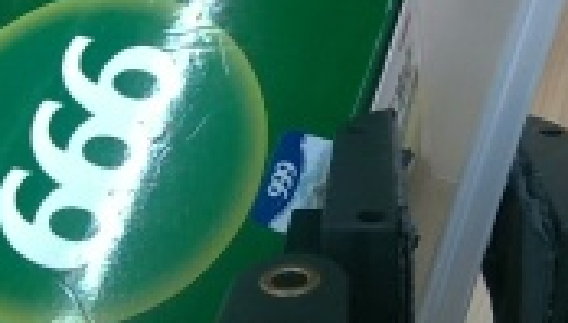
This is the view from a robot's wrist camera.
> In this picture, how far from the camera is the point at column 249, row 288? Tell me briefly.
The distance between the lens and the point at column 249, row 288 is 74 mm.
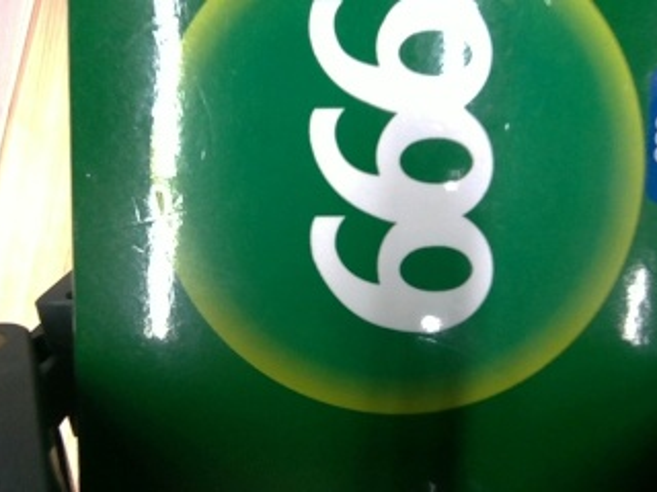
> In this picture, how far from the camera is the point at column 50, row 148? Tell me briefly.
The distance between the lens and the point at column 50, row 148 is 145 mm.
